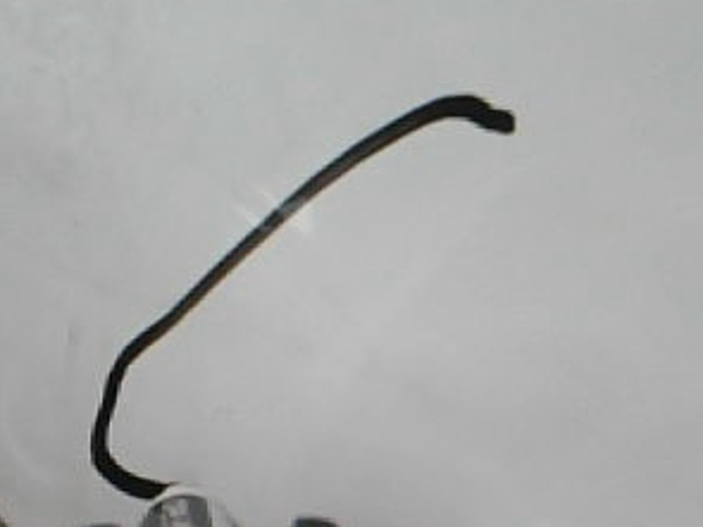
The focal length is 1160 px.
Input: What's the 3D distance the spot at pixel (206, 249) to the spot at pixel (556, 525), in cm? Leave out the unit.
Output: 7.8
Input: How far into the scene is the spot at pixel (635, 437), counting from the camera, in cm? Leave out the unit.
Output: 17.7
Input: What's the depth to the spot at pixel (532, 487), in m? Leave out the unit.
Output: 0.182
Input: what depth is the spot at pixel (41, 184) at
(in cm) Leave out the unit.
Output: 23.2
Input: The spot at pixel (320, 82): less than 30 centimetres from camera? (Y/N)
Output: Y
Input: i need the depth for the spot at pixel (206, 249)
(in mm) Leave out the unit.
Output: 213
